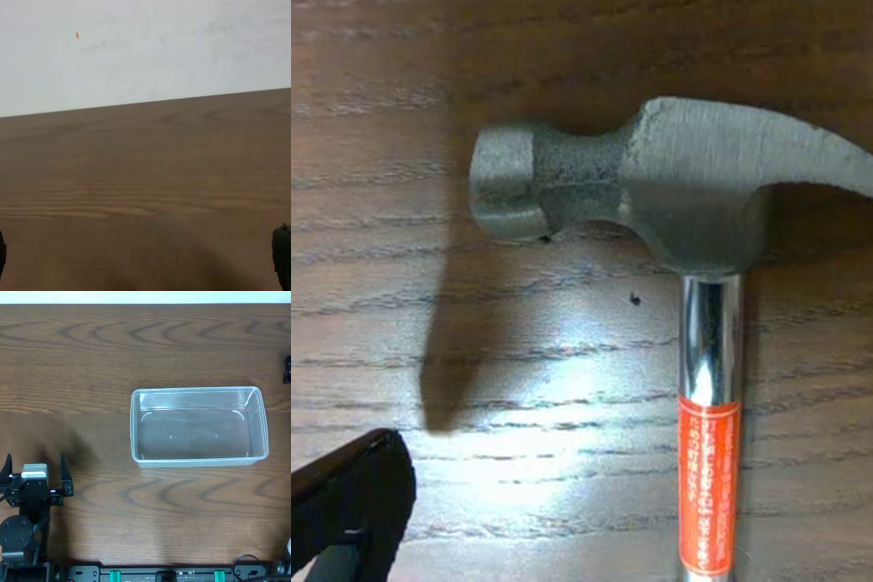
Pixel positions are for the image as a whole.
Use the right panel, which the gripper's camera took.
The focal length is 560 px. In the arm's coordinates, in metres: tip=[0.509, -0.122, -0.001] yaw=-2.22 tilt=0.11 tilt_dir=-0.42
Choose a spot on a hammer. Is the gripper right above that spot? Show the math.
Hammer: at (706, 193)
Where the gripper would land: (665, 445)
Gap right in the image ~ 0.005 m
Gap up in the image ~ 0.049 m
Image right, in the arm's axes = (cos(yaw), sin(yaw)) = (cos(-2.22), sin(-2.22)) = (-0.605, -0.797)
Image up, in the arm's axes = (-sin(yaw), cos(yaw)) = (0.797, -0.605)
Move = gap right * image right + gap up * image up = 0.005 * (-0.605, -0.797) + 0.049 * (0.797, -0.605) = (0.036, -0.034) m
Target = tip + move = (0.509, -0.122) + (0.036, -0.034) = (0.545, -0.156) m
Length of the move = sqrt(0.036**2 + (-0.034)**2) = 0.050 m
Lined up (within 0.02 m)? 0.050 >= 0.02, so no
